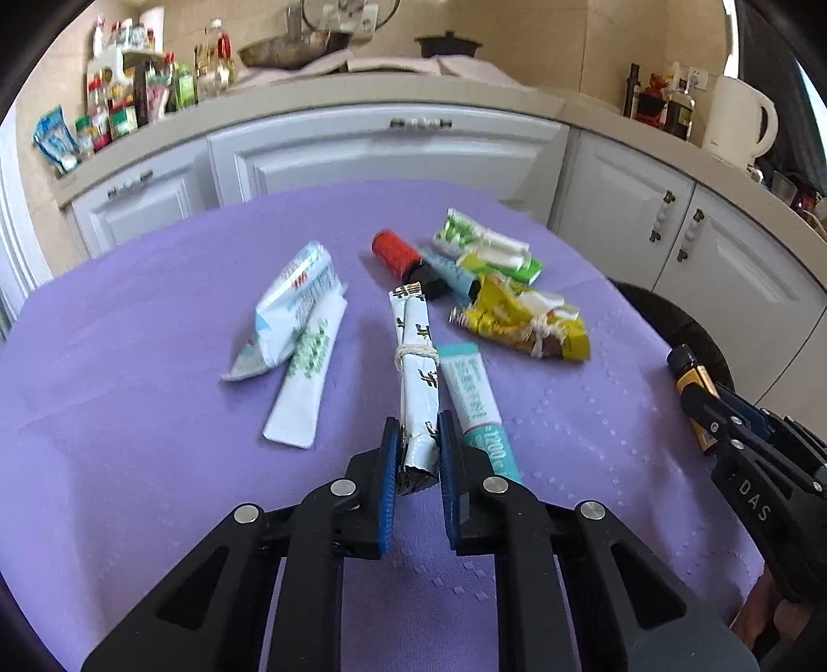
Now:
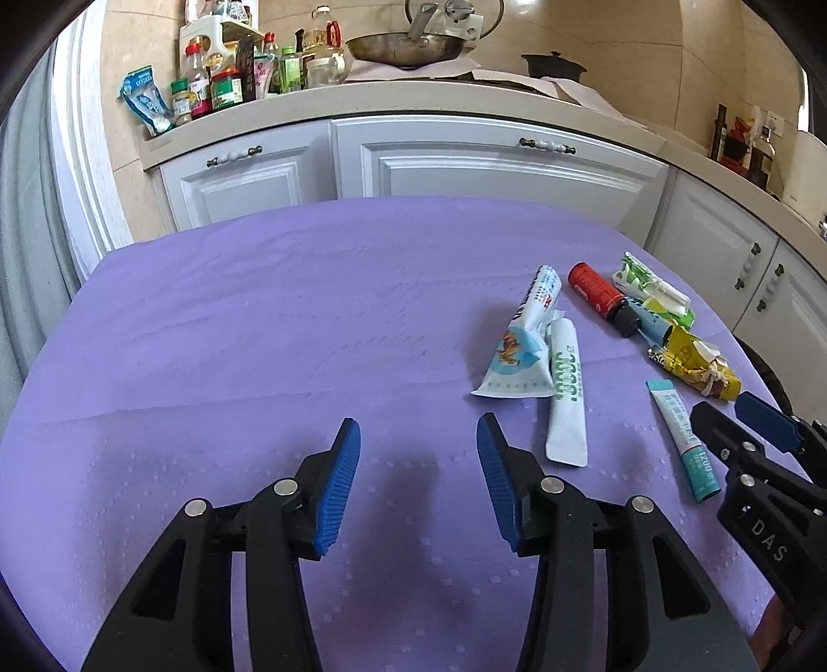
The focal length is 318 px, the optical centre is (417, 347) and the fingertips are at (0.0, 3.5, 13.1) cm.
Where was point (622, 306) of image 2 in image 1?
[417, 268]
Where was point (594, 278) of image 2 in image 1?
[393, 242]
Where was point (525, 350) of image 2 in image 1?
[255, 330]
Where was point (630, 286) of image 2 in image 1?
[450, 244]
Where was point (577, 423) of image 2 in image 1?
[308, 401]
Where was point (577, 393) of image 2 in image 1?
[314, 369]
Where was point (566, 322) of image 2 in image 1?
[332, 295]
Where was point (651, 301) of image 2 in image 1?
[467, 256]
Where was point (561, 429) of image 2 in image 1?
[286, 408]
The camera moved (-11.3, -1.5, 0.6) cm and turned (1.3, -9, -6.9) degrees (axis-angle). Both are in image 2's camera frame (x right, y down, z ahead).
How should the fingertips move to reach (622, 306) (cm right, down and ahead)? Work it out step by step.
In image 1: (417, 268)
Lens distortion: too large to triangulate
Depth by eye ≈ 19.9 cm
Right of the camera ≈ 15.1 cm
Down from the camera ≈ -3.0 cm
From the fingertips = (right, down, depth) − fingertips = (15.1, -3.0, 19.9) − (0.0, 3.5, 13.1) = (15.1, -6.5, 6.8) cm
Would the fingertips close on that exact spot? no
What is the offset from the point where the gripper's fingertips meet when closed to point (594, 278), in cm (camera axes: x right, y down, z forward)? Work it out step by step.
In image 1: (393, 242)
Lens distortion: too large to triangulate
Depth by eye ≈ 21.8 cm
Right of the camera ≈ 13.9 cm
Down from the camera ≈ -5.4 cm
From the fingertips = (right, down, depth) − fingertips = (13.9, -5.4, 21.8) − (0.0, 3.5, 13.1) = (13.9, -8.9, 8.7) cm
Would the fingertips close on that exact spot? no
